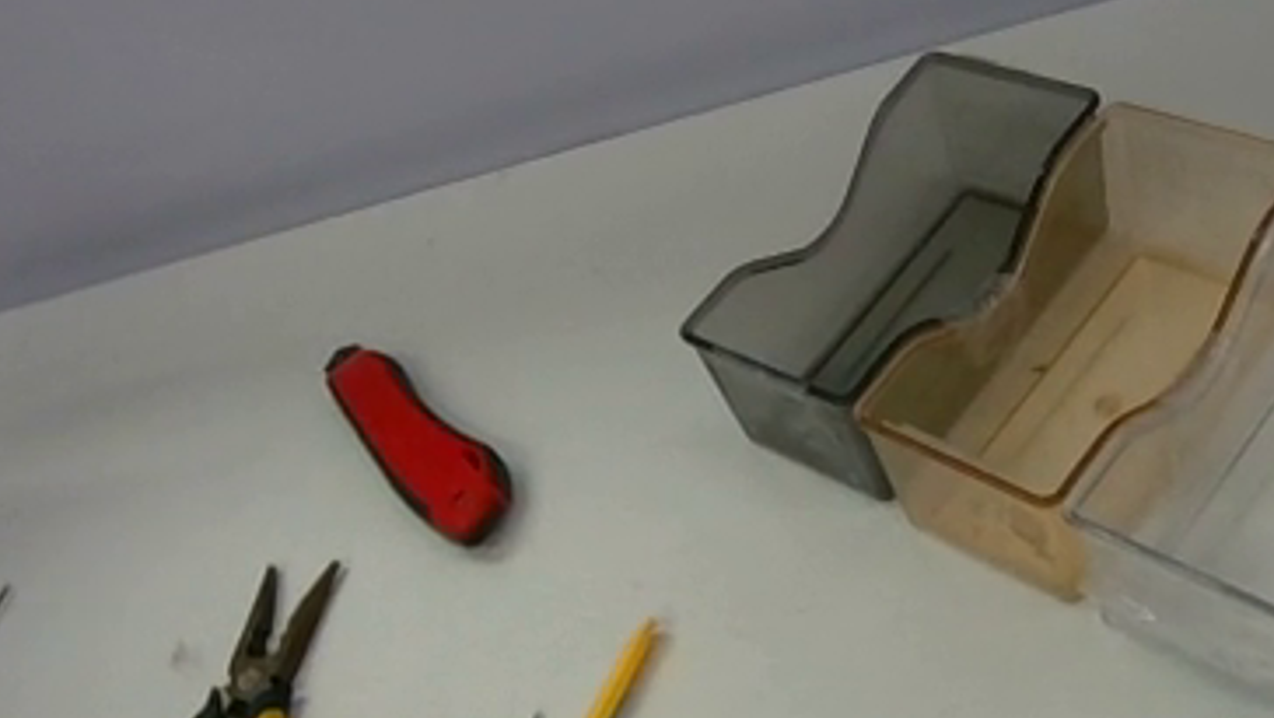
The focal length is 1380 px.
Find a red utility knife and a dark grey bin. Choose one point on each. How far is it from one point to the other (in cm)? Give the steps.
Red utility knife: pixel (414, 446), depth ≈ 56.1 cm
Dark grey bin: pixel (894, 267), depth ≈ 56.3 cm
Offset across the image ≈ 20.8 cm
Depth offset = 56.3 - 56.1 = 0.2 cm
Distance = √(offset across the image² + depth offset²) = √(20.8² + 0.2²) = 20.8 cm
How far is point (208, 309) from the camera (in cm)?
69.3
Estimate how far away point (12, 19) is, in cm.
62.4
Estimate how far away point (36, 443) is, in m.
0.676
